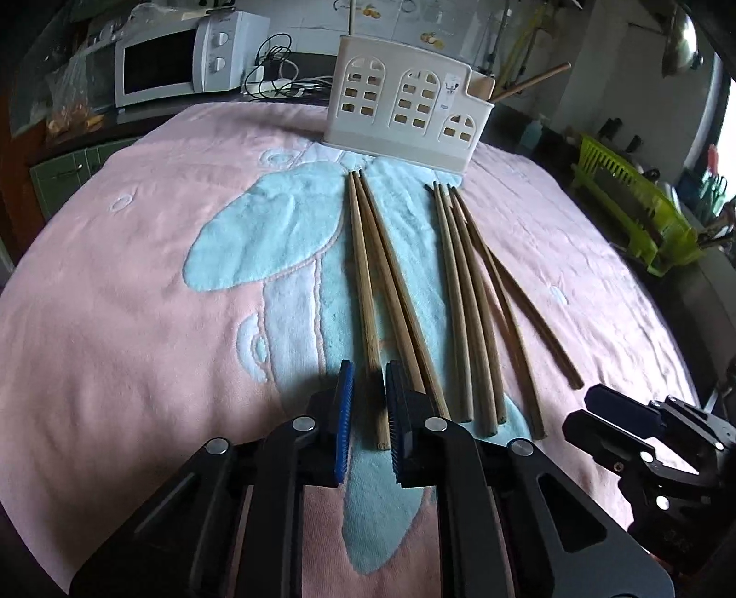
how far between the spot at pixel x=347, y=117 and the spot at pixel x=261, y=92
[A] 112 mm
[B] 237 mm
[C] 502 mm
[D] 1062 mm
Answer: C
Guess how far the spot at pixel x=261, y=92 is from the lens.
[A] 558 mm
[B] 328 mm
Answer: A
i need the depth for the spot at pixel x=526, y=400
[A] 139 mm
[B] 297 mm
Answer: A
